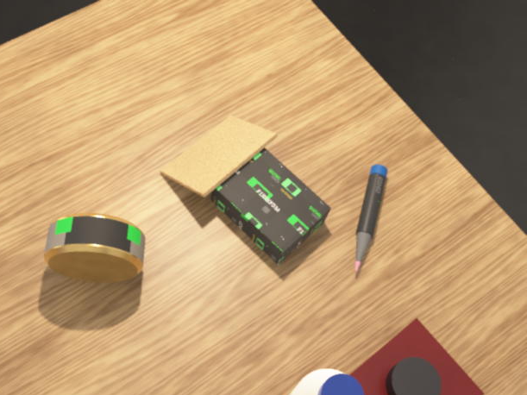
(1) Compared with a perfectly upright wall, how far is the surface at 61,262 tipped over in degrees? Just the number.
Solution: 0
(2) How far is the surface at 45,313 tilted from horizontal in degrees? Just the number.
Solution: 0
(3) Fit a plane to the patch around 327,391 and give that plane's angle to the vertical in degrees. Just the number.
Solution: 90
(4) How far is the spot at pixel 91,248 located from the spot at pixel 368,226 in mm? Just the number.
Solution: 269
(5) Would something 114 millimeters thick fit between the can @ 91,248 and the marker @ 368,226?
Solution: yes
